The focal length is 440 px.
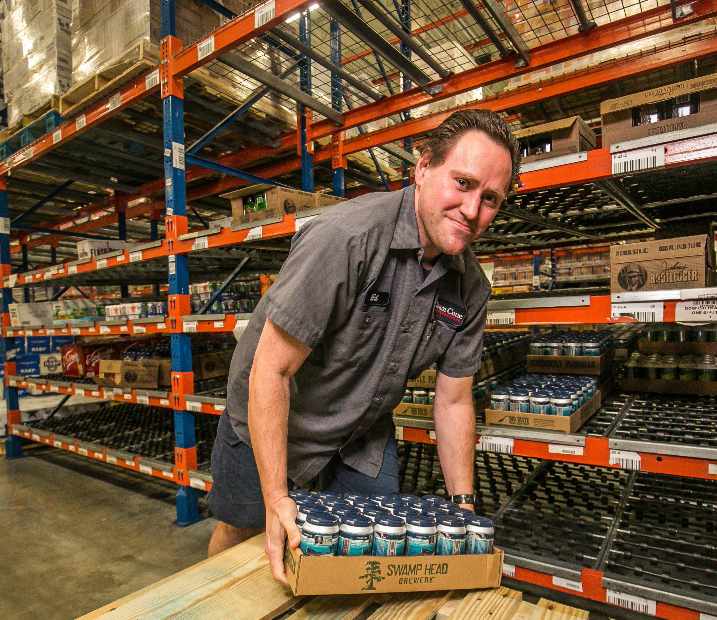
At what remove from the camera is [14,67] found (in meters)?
4.12

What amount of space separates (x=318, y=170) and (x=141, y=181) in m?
2.13

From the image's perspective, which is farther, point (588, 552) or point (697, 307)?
point (588, 552)

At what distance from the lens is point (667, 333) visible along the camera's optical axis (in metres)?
2.84

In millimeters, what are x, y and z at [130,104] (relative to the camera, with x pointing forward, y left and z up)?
(3127, 1607, 1448)

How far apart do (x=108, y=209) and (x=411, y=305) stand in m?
5.65

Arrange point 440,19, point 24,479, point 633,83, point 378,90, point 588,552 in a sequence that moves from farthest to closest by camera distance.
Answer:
1. point 378,90
2. point 24,479
3. point 633,83
4. point 440,19
5. point 588,552

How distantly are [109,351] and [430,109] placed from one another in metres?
3.89

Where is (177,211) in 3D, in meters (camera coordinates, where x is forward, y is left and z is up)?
(3.06, 1.24, 0.68)

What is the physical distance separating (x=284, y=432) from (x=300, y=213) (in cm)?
153

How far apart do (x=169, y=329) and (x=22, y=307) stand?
279 centimetres

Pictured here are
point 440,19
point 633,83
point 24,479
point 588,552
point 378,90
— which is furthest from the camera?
point 378,90

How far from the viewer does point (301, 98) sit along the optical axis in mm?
3064

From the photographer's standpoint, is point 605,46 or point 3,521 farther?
point 3,521

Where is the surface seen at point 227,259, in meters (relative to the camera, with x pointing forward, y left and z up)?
(4.26, 1.26, 0.48)

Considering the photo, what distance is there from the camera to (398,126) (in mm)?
3367

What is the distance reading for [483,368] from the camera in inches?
97.8

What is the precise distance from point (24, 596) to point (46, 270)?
2.97 metres

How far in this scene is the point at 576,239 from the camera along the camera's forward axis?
15.8ft

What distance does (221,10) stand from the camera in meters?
3.18

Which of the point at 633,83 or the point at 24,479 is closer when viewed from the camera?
the point at 633,83

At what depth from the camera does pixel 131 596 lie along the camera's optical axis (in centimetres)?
112

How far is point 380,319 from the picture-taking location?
138cm
